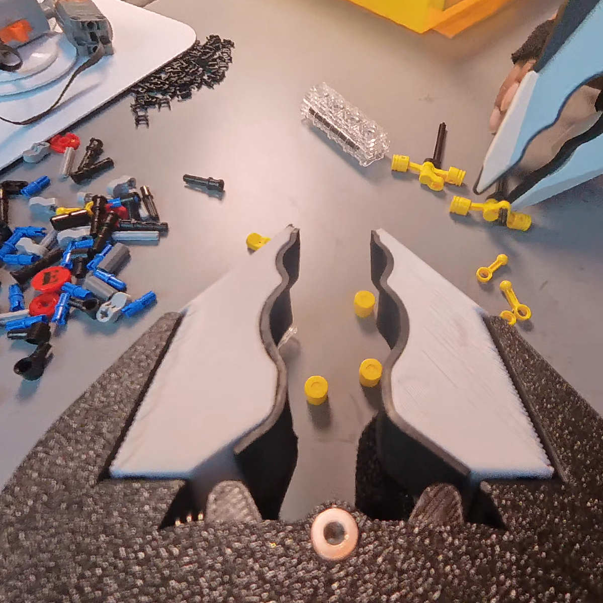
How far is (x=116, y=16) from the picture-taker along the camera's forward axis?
33.8 cm

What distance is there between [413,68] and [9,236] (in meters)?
0.29

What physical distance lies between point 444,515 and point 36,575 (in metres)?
0.05

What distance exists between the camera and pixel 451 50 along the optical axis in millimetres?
315

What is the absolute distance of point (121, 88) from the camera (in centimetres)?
28.7

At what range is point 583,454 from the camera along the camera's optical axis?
0.206ft

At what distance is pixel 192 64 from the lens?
1.001 feet

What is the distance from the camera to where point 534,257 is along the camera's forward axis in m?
0.21

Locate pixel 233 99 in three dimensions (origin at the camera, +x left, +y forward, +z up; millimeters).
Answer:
(45, 285, 144)

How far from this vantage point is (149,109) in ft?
0.92

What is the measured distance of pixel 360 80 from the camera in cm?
29.6

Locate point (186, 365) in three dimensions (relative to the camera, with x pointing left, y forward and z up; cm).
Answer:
(2.2, 8.6, -1.3)

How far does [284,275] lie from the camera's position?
111 mm

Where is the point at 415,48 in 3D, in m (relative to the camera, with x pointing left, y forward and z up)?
(-0.098, 0.317, 0.212)

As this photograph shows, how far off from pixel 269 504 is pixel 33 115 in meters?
0.28
